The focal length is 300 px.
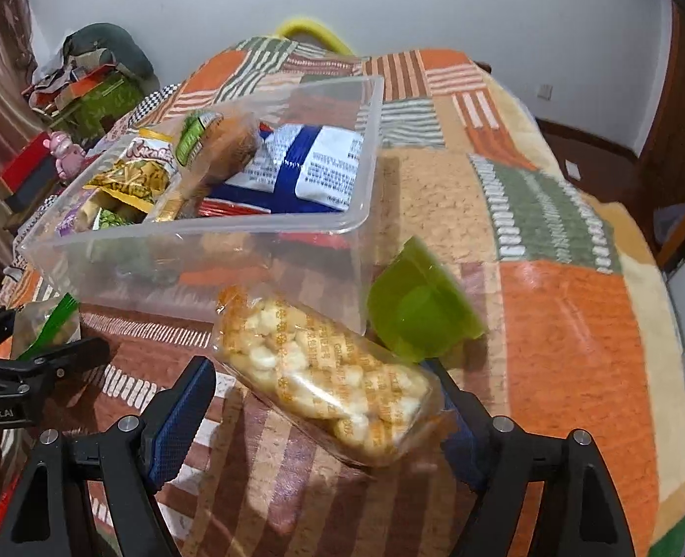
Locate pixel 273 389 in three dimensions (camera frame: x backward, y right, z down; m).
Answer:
(-0.088, -0.021, 0.034)

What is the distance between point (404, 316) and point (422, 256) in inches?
0.88

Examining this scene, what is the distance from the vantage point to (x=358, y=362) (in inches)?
3.56

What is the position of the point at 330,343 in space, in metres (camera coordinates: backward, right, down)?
(-0.094, -0.004, 0.020)

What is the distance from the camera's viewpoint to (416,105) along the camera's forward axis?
416mm

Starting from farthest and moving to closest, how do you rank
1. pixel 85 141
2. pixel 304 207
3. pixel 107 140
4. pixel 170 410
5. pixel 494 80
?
1. pixel 85 141
2. pixel 107 140
3. pixel 494 80
4. pixel 304 207
5. pixel 170 410

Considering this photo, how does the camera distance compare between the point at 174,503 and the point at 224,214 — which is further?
the point at 224,214

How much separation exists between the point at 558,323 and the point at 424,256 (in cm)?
8.6

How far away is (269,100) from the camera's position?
0.635 feet

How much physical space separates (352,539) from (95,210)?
249 millimetres

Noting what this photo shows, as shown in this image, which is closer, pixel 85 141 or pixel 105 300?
pixel 105 300

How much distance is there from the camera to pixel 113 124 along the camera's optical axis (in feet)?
2.94

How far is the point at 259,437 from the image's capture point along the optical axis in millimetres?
113

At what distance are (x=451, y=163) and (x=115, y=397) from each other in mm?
267

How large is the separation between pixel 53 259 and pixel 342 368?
7.40 inches

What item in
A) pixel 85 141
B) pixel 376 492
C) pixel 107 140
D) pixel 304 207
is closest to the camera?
pixel 376 492

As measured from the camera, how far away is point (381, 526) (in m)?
0.09

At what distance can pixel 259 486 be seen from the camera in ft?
0.33

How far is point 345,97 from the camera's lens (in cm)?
18.6

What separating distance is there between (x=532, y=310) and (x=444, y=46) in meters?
1.53

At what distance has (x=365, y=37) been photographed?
1103mm

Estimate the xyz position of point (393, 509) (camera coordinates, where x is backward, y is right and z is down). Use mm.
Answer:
(-90, 22, 87)
